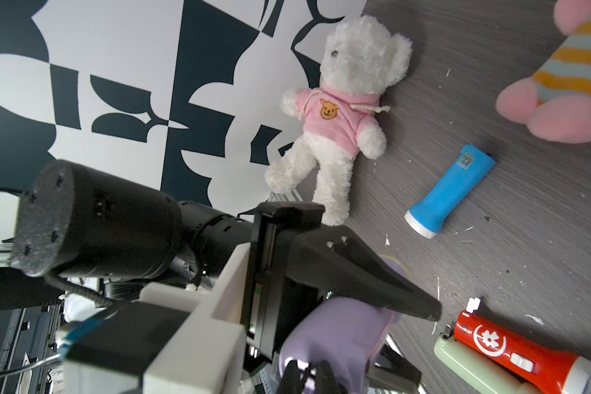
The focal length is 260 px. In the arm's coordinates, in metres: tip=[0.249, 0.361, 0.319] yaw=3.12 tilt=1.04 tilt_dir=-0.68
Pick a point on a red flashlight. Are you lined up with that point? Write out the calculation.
Red flashlight: at (562, 374)
Where the gripper would land if lowered straight down: (316, 372)
Offset right in the picture ~ 0.018 m
Offset up in the picture ~ -0.058 m
Picture right, in the arm's axes = (cos(yaw), sin(yaw)) = (cos(3.12), sin(3.12)) = (-1.000, 0.022)
Picture up, in the arm's axes = (-sin(yaw), cos(yaw)) = (-0.022, -1.000)
Move = offset right * picture right + offset up * picture up = 0.018 * (-1.000, 0.022) + (-0.058) * (-0.022, -1.000) = (-0.017, 0.058) m
New position = tip + move = (0.249, 0.361) + (-0.017, 0.058) = (0.232, 0.419) m
Distance to move = sqrt((-0.017)**2 + 0.058**2) = 0.060 m
Lined up (within 0.02 m)? 0.060 >= 0.02, so no
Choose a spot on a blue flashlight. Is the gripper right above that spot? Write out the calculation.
Blue flashlight: at (425, 217)
Where the gripper would land if lowered straight down: (316, 372)
Offset right in the picture ~ -0.105 m, after correcting for the viewing angle (in raw pixels, the point is right of the landing spot)
Offset up in the picture ~ 0.087 m
Picture right, in the arm's axes = (cos(yaw), sin(yaw)) = (cos(3.12), sin(3.12)) = (-1.000, 0.022)
Picture up, in the arm's axes = (-sin(yaw), cos(yaw)) = (-0.022, -1.000)
Move = offset right * picture right + offset up * picture up = -0.105 * (-1.000, 0.022) + 0.087 * (-0.022, -1.000) = (0.103, -0.089) m
New position = tip + move = (0.249, 0.361) + (0.103, -0.089) = (0.352, 0.272) m
Distance to move = sqrt(0.103**2 + (-0.089)**2) = 0.136 m
Lined up (within 0.02 m)? 0.136 >= 0.02, so no
